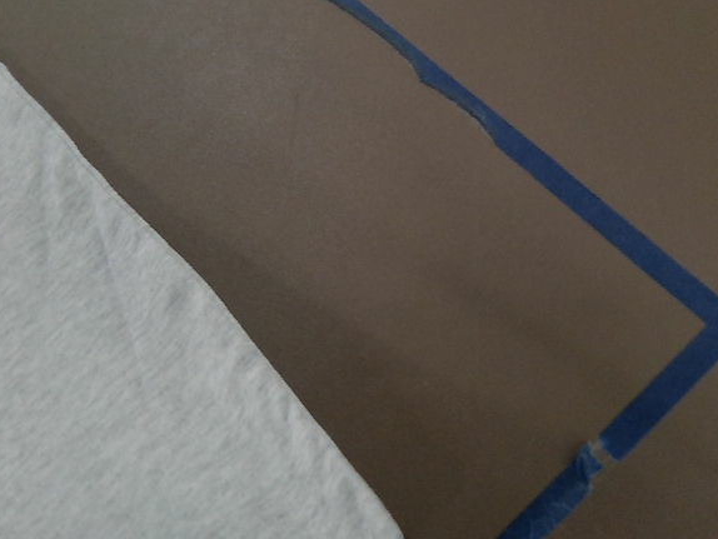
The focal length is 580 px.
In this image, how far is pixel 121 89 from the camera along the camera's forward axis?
9.90 inches

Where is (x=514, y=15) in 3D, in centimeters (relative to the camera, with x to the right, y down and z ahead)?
(6.2, -10.1, 23.1)

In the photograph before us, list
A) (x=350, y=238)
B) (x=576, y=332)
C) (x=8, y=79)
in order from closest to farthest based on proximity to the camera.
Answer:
(x=576, y=332) < (x=350, y=238) < (x=8, y=79)

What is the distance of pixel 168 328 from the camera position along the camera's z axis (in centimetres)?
21.8

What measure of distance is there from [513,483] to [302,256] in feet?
0.36

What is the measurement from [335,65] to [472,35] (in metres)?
0.06

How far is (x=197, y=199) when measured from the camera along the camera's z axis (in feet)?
0.76

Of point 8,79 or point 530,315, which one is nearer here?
point 530,315

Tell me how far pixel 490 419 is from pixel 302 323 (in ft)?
0.24

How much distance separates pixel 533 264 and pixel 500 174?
3.6 cm

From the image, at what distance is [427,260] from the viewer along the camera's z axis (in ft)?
0.70

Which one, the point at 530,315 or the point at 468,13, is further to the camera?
the point at 468,13

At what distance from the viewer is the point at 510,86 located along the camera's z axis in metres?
0.22

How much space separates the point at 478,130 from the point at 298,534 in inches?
6.20

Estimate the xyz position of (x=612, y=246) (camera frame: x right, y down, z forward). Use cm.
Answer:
(8.8, -0.8, 20.4)

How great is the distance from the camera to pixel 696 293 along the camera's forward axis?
19.5 centimetres

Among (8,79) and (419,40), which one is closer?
(419,40)

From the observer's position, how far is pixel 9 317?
0.23m

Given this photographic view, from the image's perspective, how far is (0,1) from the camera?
0.901 ft

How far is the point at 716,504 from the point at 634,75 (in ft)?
0.49

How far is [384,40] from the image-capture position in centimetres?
23.8

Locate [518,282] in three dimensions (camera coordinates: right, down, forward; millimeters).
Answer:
(56, 4, 205)

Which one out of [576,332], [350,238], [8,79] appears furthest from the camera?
[8,79]
